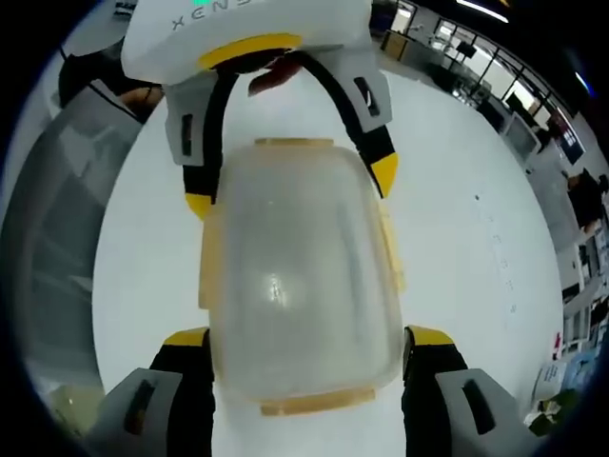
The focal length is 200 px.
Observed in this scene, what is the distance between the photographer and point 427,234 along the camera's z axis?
21.3 cm

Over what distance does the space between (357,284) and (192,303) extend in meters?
0.145

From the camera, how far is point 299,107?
0.922 feet

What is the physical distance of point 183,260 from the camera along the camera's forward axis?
16.8 centimetres

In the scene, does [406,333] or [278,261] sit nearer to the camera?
[406,333]

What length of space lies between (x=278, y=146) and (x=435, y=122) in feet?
1.342

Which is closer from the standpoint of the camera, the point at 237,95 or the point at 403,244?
the point at 403,244

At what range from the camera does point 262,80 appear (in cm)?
11.1

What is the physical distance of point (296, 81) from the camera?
1.072ft

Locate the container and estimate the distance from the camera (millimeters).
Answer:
(301, 286), 141 millimeters

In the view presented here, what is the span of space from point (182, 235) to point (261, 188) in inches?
3.92

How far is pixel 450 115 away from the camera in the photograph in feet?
1.306

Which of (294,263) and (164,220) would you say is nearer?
(294,263)

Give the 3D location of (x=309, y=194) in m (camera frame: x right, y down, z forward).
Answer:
(0.002, -0.032, 0.161)

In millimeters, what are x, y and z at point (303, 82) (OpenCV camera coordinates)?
(-9, -310, 327)

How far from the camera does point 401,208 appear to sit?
22.2 cm

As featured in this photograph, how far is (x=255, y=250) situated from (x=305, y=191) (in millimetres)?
62

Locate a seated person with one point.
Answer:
[581,199]

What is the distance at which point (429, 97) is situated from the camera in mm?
423
